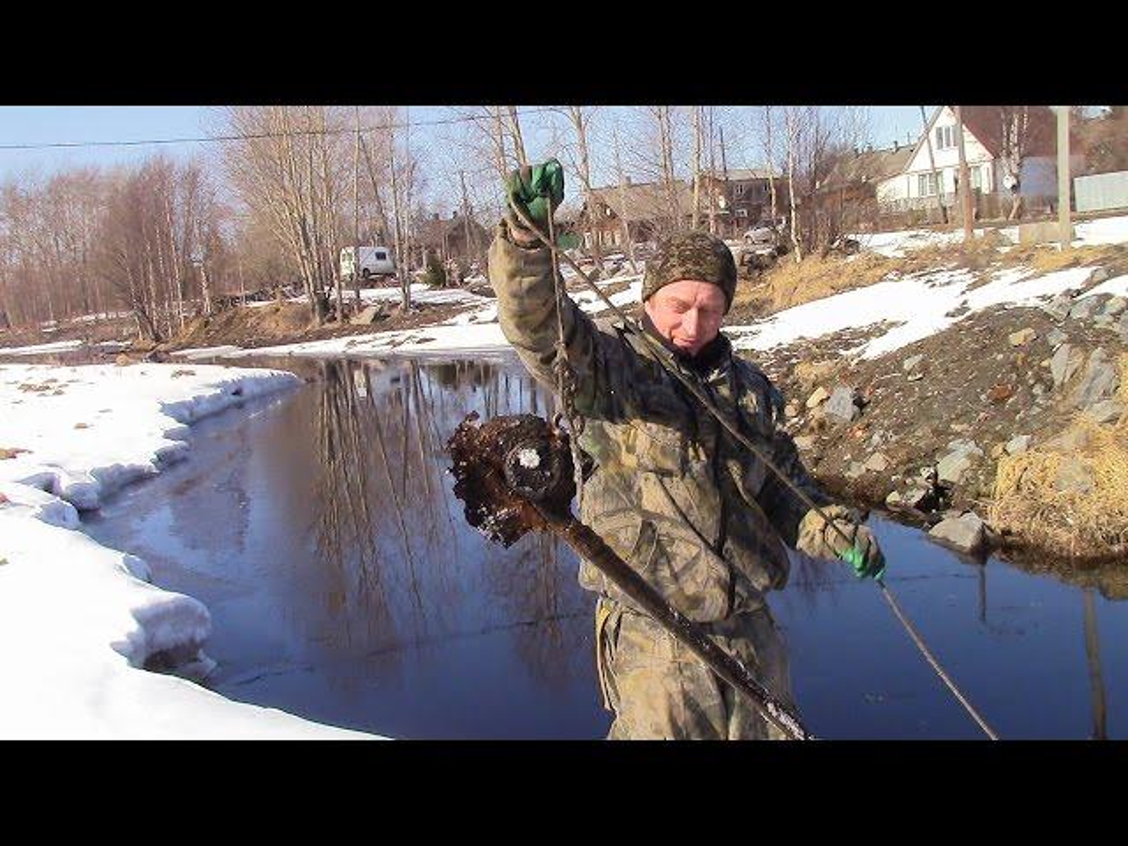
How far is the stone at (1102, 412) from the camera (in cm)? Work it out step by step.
Edges: (1085, 411), (1123, 411)
Actual span ≈ 35.7 cm
Span in the image = 1123 - 1085 = 38 px
Focal length ≈ 1000 px
Depth = focal length · actual span / span in the image = 1000 · 35.7 / 38 = 939.5 cm
